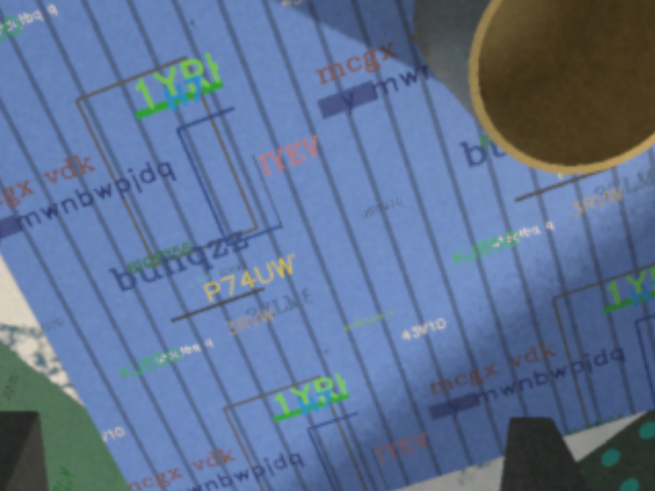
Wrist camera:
From where this photo was taken, how far away is the mug @ (559, 31)?
39.0 cm
From where this photo was taken, how far away is point (387, 239)?
42.8 cm
From where this photo was taken, how far away is point (617, 173)?
42.5 cm
From where this photo was taken, how far away is point (532, 393)?
47.3 cm
From where this photo was taken, how far away is point (11, 124)?
38.7 cm
From where this photo was taken, how far away is point (161, 128)?
39.4 cm
Checking: how far is point (81, 222) from my camera right now?
41.0 cm
Tell me how far into the scene point (85, 74) sits, measured from the camera.
38.1 cm
